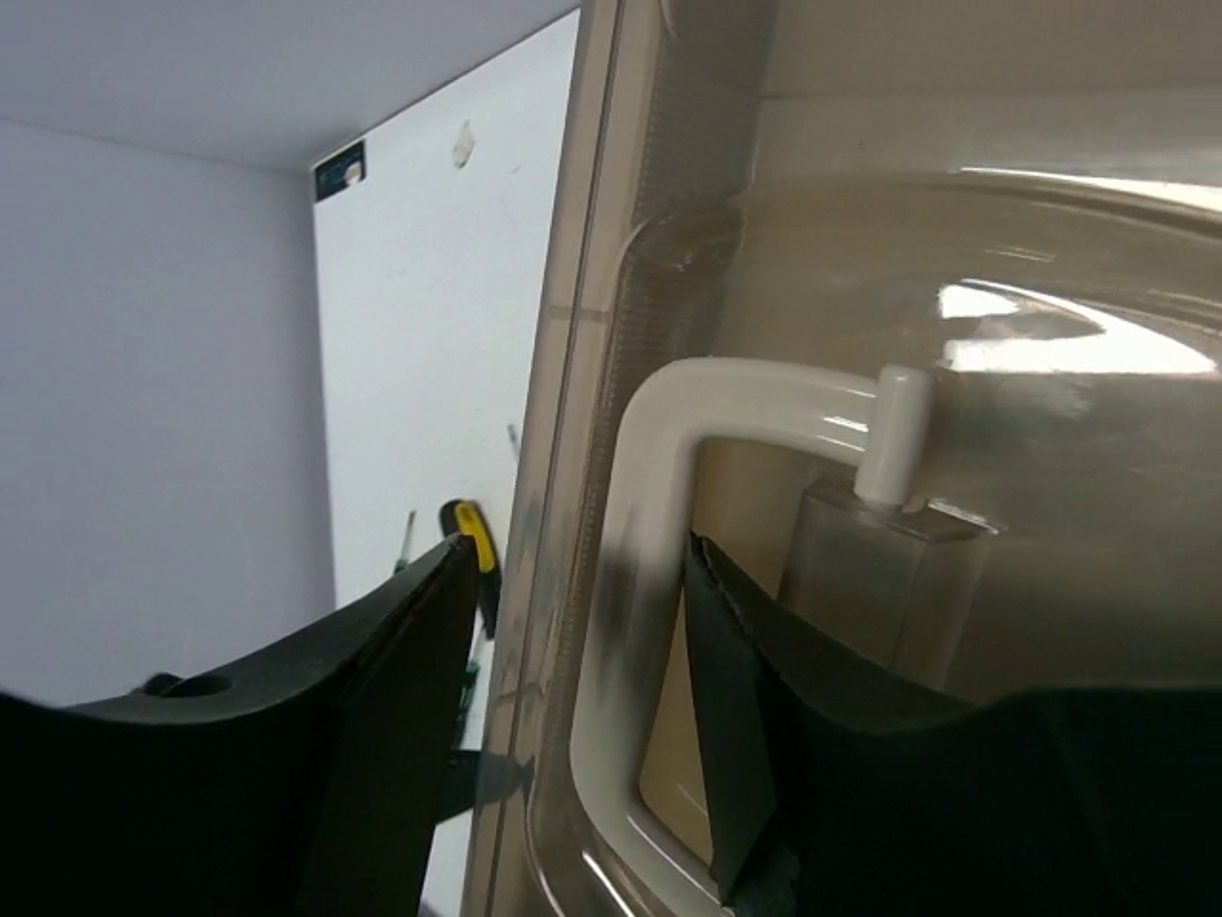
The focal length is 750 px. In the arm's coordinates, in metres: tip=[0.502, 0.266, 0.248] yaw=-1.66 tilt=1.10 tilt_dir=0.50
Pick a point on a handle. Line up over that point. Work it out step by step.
Handle: at (625, 658)
Where the gripper would land: (1005, 494)
Offset right in the picture ≈ 0.006 m, after correcting for the viewing angle (in raw pixels, the point is left of the landing spot)
Offset up in the picture ≈ -0.021 m
Picture right, in the arm's axes = (cos(yaw), sin(yaw)) = (cos(-1.66), sin(-1.66)) = (-0.089, -0.996)
Picture up, in the arm's axes = (-sin(yaw), cos(yaw)) = (0.996, -0.089)
Move = offset right · picture right + offset up · picture up = 0.006 · (-0.089, -0.996) + (-0.021) · (0.996, -0.089) = (-0.021, -0.004) m
Goal = tip + move = (0.502, 0.266) + (-0.021, -0.004) = (0.481, 0.262) m
Length of the move = √((-0.021)² + (-0.004)²) = 0.021 m
Lined up before the move (within 0.02 m)? 0.021 ≥ 0.02, so no
